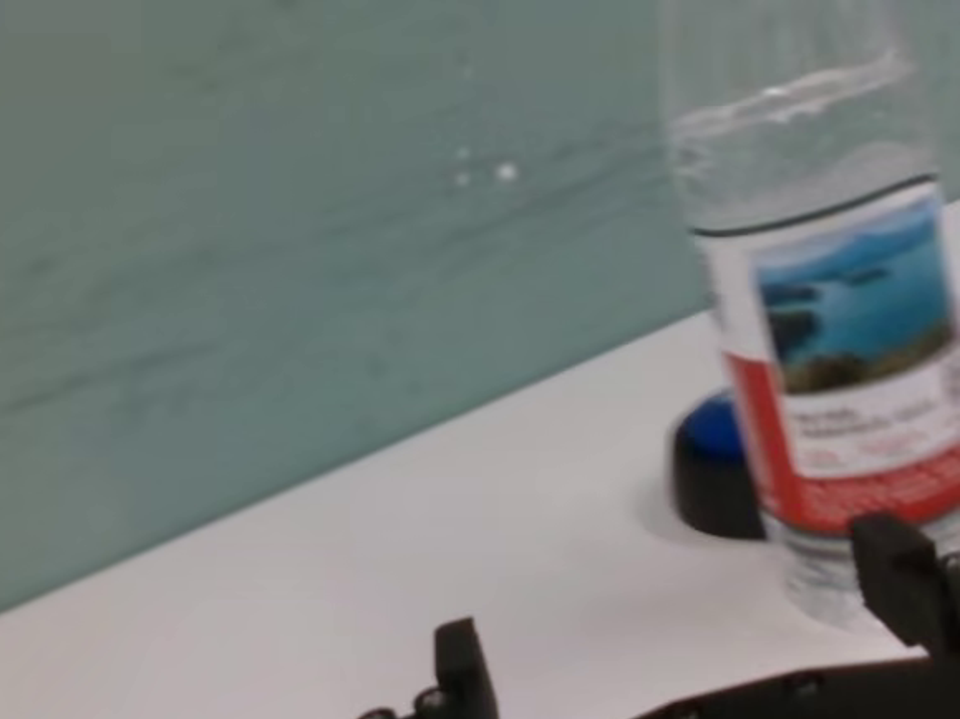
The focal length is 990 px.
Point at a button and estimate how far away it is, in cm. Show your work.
Pixel: (715, 466)
Edge pixels: (694, 409), (723, 537)
Size in pixels = √((723 - 694)² + (537 - 409)²) = 131 px
Physical size ≈ 5.1 cm
Depth = focal length · physical size / size in pixels = 990 · 5.1 / 131 = 38.5 cm
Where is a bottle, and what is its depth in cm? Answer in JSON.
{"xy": [836, 330], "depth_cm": 25.2}
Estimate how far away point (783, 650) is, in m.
0.295
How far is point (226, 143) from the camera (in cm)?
51.6
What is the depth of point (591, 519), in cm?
41.4
